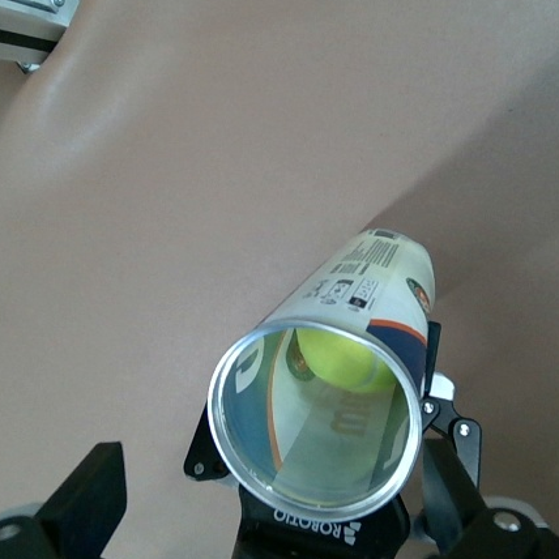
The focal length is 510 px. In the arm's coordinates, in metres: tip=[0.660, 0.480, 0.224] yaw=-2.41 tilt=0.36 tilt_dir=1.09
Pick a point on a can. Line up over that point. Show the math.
Can: pixel (318, 419)
Spot straight below the gripper: (327, 370)
Gap right in the image ≈ 0.002 m
Gap up in the image ≈ -0.013 m
Image right, in the arm's axes = (cos(yaw), sin(yaw)) = (cos(-2.41), sin(-2.41)) = (-0.744, -0.668)
Image up, in the arm's axes = (-sin(yaw), cos(yaw)) = (0.668, -0.744)
Move = gap right × image right + gap up × image up = 0.002 × (-0.744, -0.668) + (-0.013) × (0.668, -0.744) = (-0.010, 0.008) m
Target = tip + move = (0.660, 0.480) + (-0.010, 0.008) = (0.650, 0.488) m
Length of the move = √((-0.010)² + 0.008²) = 0.013 m
Lined up before the move (within 0.02 m)? 0.013 < 0.02, so yes
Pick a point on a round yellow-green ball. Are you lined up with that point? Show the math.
Round yellow-green ball: pixel (337, 354)
Spot straight below the gripper: (327, 370)
Gap right in the image ≈ 0.005 m
Gap up in the image ≈ 0.008 m
Image right, in the arm's axes = (cos(yaw), sin(yaw)) = (cos(-2.41), sin(-2.41)) = (-0.744, -0.668)
Image up, in the arm's axes = (-sin(yaw), cos(yaw)) = (0.668, -0.744)
Move = gap right × image right + gap up × image up = 0.005 × (-0.744, -0.668) + 0.008 × (0.668, -0.744) = (0.002, -0.009) m
Target = tip + move = (0.660, 0.480) + (0.002, -0.009) = (0.662, 0.471) m
Length of the move = √(0.002² + (-0.009)²) = 0.009 m
Lined up (within 0.02 m)? 0.009 < 0.02, so yes
